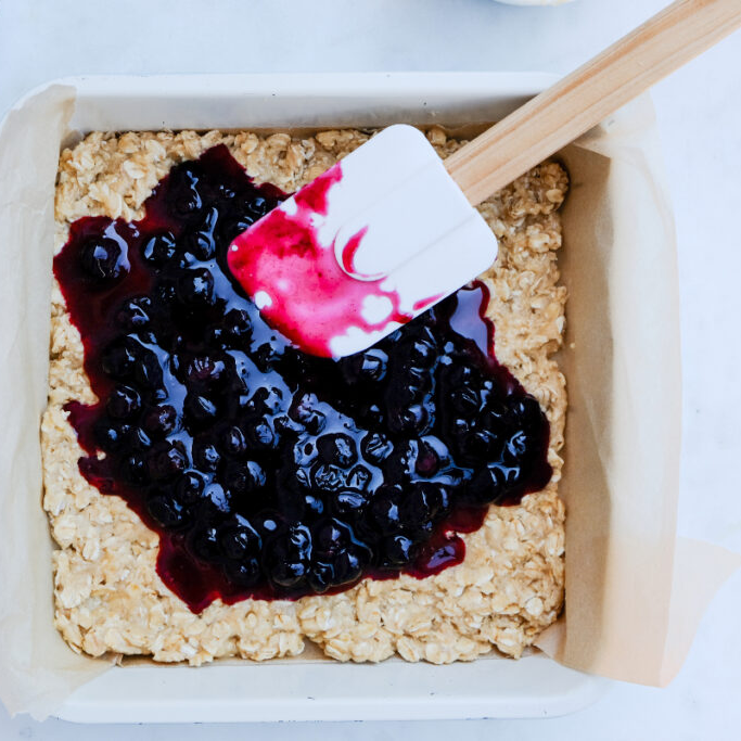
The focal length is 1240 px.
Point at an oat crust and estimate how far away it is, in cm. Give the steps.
Pixel: (371, 608)
Endpoints: (51, 390), (562, 510)
Apparent size = √((562 − 51)² + (510 − 390)²) = 525 px
Physical size ≈ 19.0 cm
Distance = focal length × physical size ÷ apparent size = 1240 × 19.0 ÷ 525 = 44.9 cm
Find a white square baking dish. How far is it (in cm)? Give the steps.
Pixel: (24, 401)
Endpoints: (186, 79), (229, 718)
Apparent size = √((229 − 186)² + (718 − 79)²) = 640 px
Physical size ≈ 22.3 cm
Distance = focal length × physical size ÷ apparent size = 1240 × 22.3 ÷ 640 = 43.2 cm
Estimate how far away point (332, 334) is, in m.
0.439
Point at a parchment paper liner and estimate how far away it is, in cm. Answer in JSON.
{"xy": [595, 359], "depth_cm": 44.0}
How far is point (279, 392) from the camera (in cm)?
45.0
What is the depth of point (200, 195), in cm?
45.2
